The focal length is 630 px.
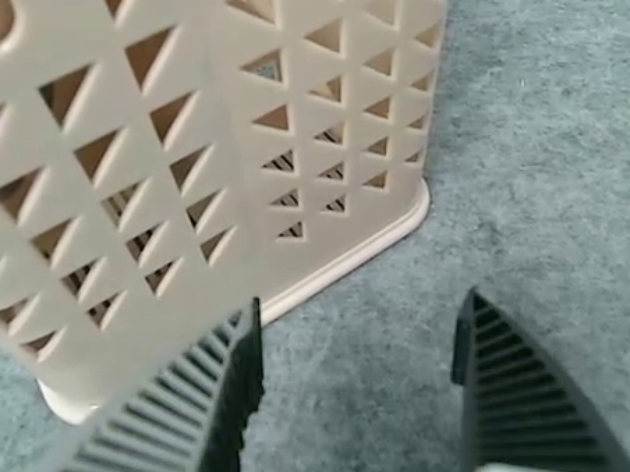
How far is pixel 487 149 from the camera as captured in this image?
8.64 inches

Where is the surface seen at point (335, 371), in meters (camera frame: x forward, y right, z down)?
(0.182, 0.006, 0.039)

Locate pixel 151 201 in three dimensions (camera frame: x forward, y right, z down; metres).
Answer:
(0.130, -0.034, -0.007)

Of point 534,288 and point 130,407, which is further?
point 534,288

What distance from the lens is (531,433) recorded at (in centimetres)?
8.8

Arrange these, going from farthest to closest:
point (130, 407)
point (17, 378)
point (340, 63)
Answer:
point (17, 378) > point (340, 63) > point (130, 407)

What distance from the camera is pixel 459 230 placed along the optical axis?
8.00 inches

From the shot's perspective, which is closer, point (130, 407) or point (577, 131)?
point (130, 407)

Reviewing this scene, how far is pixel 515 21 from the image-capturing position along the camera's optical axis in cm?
25.2

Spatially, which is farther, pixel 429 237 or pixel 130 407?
pixel 429 237

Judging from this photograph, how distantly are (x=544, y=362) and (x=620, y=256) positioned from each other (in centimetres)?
11.0

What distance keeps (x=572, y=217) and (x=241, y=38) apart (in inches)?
5.30

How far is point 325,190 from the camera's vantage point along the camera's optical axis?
0.536 feet

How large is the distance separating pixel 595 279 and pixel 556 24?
115 mm

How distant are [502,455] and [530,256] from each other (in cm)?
12.2

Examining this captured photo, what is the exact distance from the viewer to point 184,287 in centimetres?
15.8

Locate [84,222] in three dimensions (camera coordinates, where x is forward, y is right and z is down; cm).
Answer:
(12.3, -4.5, -0.3)

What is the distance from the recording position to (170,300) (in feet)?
0.52

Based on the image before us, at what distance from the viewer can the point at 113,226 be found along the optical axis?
0.13m

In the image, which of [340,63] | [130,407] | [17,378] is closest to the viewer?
[130,407]

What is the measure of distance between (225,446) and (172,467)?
0.01 meters

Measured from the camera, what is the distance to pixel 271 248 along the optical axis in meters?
0.17
